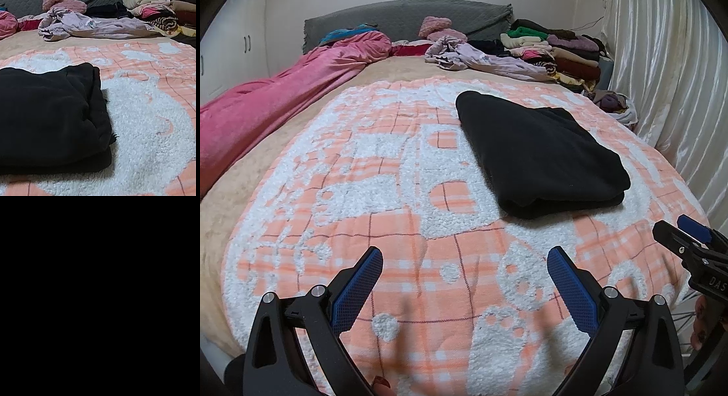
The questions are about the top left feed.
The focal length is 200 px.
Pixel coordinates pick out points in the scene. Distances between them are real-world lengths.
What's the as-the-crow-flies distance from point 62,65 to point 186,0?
Approximately 160.5 cm.
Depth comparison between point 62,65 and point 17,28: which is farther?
Point 17,28 is the more distant one.
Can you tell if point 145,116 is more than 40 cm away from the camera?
no
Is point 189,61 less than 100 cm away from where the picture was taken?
yes
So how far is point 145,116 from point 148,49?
Estimated: 47.3 cm.
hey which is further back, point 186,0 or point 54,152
Point 186,0, it's more distant.
